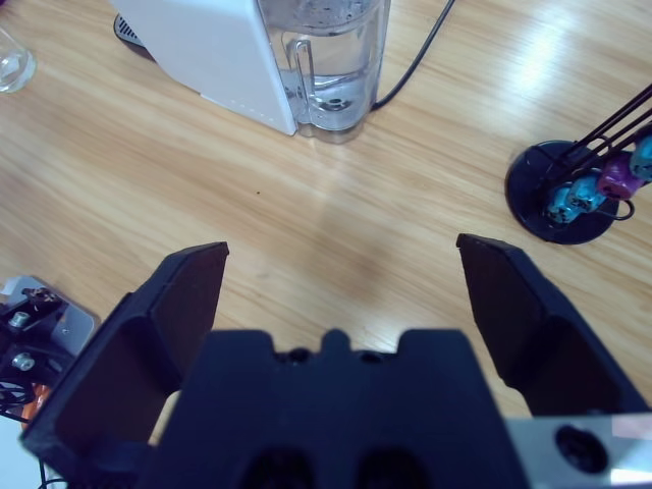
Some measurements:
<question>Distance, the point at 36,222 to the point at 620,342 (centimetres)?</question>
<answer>about 63.1 centimetres</answer>
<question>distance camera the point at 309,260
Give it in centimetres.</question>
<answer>about 31.4 centimetres</answer>
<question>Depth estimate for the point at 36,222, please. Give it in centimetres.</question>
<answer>about 33.9 centimetres</answer>
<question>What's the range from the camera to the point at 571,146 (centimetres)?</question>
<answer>about 30.8 centimetres</answer>
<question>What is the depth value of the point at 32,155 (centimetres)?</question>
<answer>about 35.5 centimetres</answer>
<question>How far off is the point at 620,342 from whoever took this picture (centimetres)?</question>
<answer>about 28.2 centimetres</answer>
